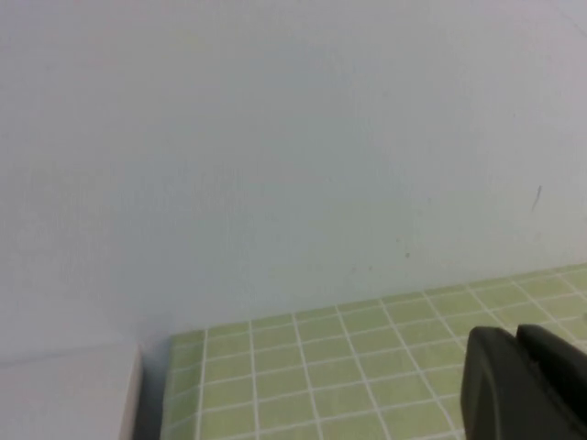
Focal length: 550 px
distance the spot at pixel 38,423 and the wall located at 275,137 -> Approx. 0.359 meters.
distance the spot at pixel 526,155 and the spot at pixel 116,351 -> Approx. 0.503 meters.
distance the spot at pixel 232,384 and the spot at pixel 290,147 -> Approx. 0.244 meters.
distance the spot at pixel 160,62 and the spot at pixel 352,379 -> Approx. 0.347 meters.
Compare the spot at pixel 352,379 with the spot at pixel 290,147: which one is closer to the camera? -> The spot at pixel 352,379.
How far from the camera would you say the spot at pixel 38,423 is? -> Approx. 0.528 meters.
